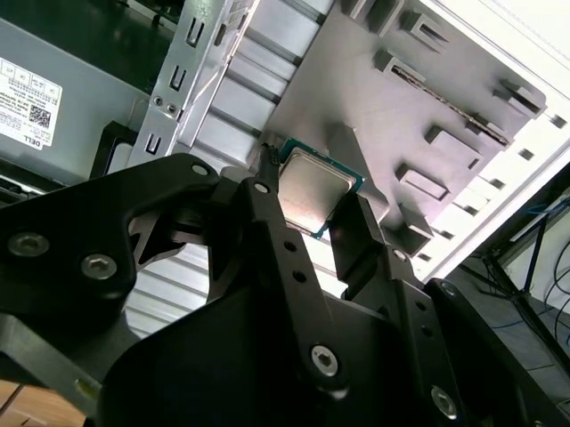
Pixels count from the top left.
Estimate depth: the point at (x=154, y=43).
0.296 meters.
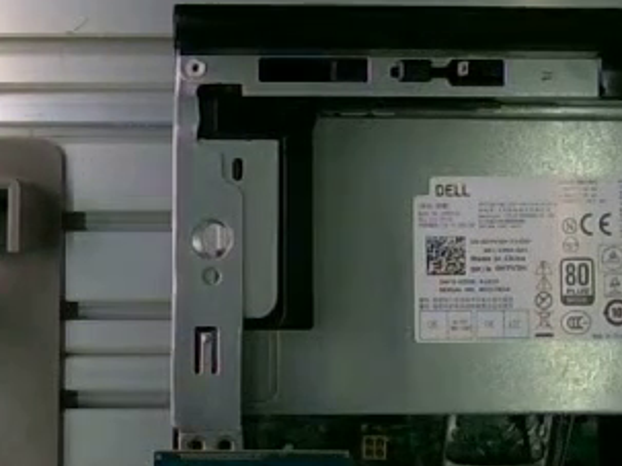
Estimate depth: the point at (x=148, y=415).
0.362 meters.
